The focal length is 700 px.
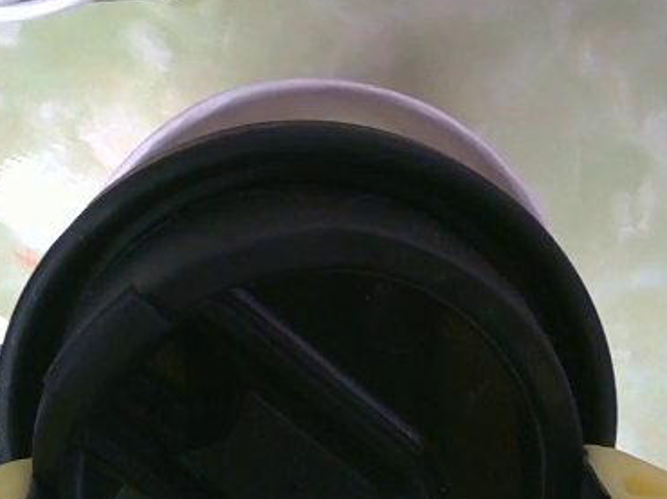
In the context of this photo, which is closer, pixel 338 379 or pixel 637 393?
pixel 338 379

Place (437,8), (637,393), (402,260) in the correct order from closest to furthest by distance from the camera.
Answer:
(402,260)
(437,8)
(637,393)

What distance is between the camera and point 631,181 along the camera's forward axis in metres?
0.225

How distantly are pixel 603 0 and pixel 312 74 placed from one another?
90 millimetres

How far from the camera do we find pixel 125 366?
0.079 meters

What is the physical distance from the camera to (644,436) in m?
0.248

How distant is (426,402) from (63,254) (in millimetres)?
50

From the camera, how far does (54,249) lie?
92 mm

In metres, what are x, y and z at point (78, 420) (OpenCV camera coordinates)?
(-0.029, 0.020, 0.080)

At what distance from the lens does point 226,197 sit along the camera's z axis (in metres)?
0.089

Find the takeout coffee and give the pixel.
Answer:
(321, 114)

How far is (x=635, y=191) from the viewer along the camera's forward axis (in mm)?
226

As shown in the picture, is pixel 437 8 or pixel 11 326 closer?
pixel 11 326

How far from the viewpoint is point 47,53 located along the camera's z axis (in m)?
0.220

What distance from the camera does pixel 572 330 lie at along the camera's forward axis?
0.316 feet

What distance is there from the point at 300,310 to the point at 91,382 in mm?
25

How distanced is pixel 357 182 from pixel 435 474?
0.123 ft

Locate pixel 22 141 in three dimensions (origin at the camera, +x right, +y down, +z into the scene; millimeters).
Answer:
(-104, -36, 227)
